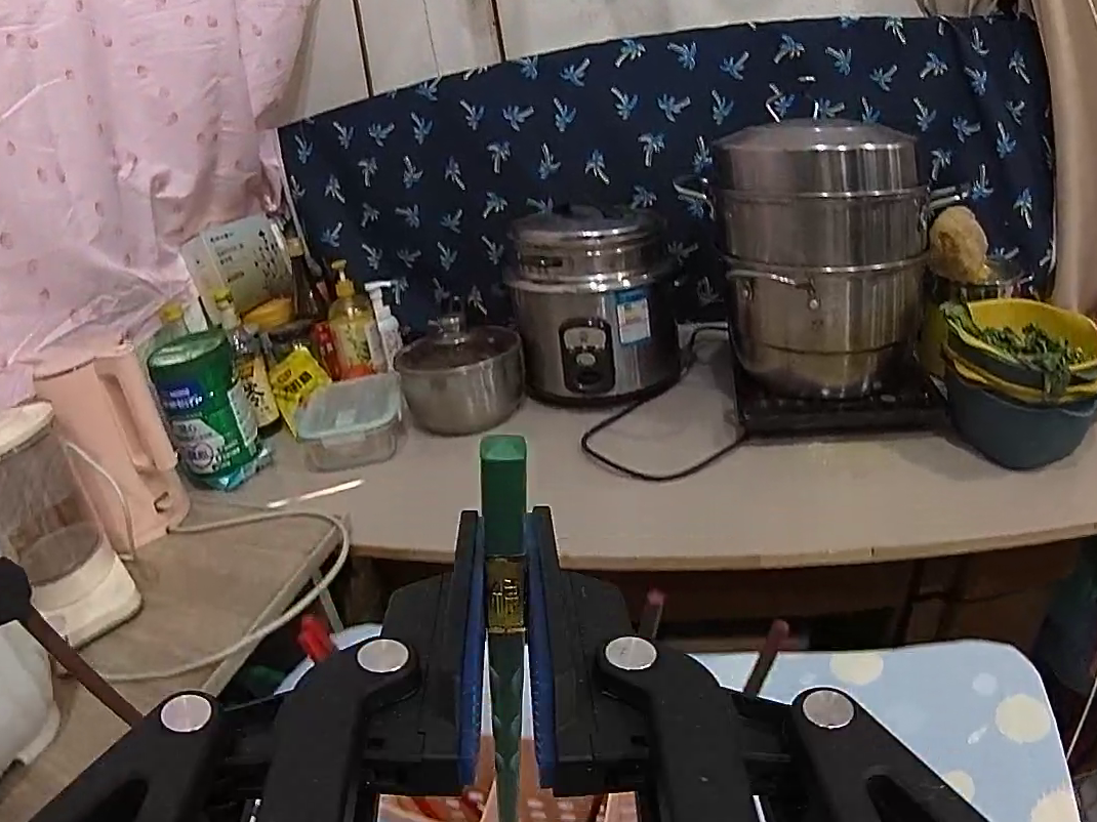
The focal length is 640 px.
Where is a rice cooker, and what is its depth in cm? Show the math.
Pixel: (592, 276)
Endpoints: (513, 306), (673, 302)
Apparent size = √((673 - 513)² + (306 - 302)²) = 160 px
Real size ≈ 22.6 cm
Distance = focal length × real size / apparent size = 640 × 22.6 / 160 = 90.4 cm
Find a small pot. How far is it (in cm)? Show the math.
Pixel: (460, 377)
Endpoints: (400, 375), (523, 375)
Apparent size = 523 - 400 = 123 px
Real size ≈ 17.6 cm
Distance = focal length × real size / apparent size = 640 × 17.6 / 123 = 91.6 cm
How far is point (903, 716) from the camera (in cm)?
36.9
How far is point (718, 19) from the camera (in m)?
0.97
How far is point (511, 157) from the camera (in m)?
1.07
